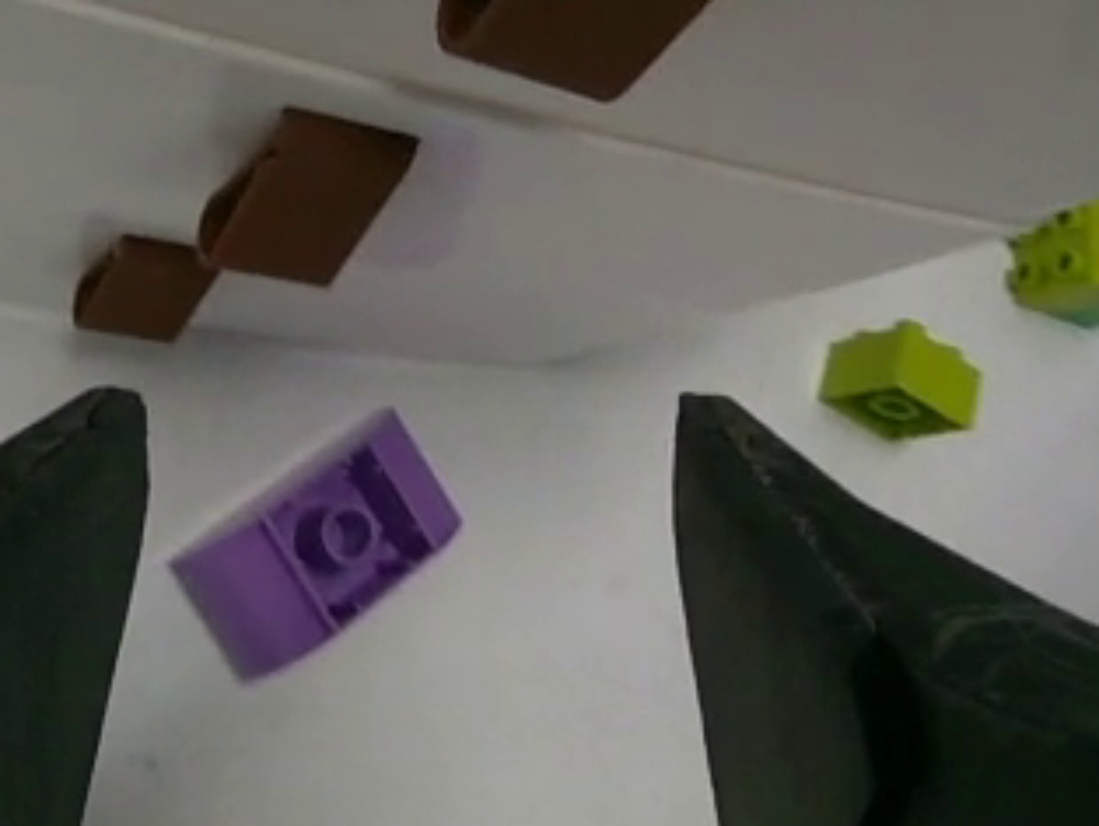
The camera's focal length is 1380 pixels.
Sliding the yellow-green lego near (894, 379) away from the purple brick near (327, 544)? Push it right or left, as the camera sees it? right
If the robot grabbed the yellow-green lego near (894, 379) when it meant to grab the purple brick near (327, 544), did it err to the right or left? right
